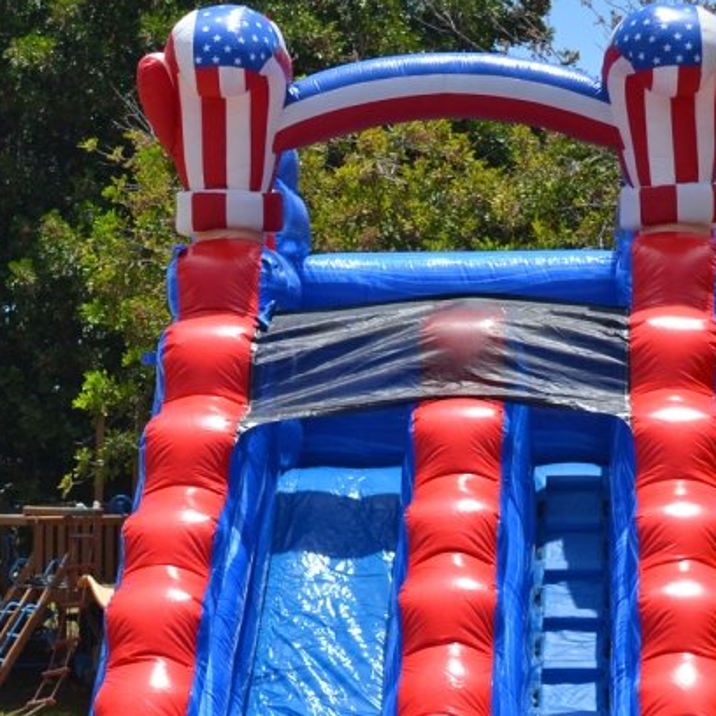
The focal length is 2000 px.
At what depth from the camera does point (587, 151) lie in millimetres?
16284

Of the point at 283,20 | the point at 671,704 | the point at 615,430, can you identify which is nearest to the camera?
the point at 671,704

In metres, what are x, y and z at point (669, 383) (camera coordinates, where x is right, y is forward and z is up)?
(1.35, 8.64, -0.11)

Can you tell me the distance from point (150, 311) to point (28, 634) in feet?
13.9

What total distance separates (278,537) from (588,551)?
135 centimetres

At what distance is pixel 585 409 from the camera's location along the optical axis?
872 cm

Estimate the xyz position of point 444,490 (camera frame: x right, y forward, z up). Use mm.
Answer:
(363, 8357, -553)

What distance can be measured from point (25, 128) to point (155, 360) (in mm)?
10613

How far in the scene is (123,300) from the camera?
15933mm

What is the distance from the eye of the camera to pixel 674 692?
24.0 ft

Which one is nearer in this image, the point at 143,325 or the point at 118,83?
the point at 143,325

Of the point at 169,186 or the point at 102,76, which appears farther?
the point at 102,76

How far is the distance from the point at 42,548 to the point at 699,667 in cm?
1179

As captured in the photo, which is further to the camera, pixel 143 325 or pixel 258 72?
pixel 143 325

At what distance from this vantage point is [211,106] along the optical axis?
954 cm

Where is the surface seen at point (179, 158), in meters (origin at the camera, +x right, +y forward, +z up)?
(-0.85, 9.68, 0.95)

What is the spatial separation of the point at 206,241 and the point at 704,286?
2.35 metres

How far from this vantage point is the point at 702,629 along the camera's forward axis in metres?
7.57

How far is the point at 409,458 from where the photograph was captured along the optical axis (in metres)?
8.71

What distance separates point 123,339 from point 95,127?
2986 millimetres

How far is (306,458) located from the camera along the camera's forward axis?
364 inches

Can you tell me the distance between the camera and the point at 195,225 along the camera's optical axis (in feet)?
31.2

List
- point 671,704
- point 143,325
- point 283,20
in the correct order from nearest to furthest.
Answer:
point 671,704
point 143,325
point 283,20
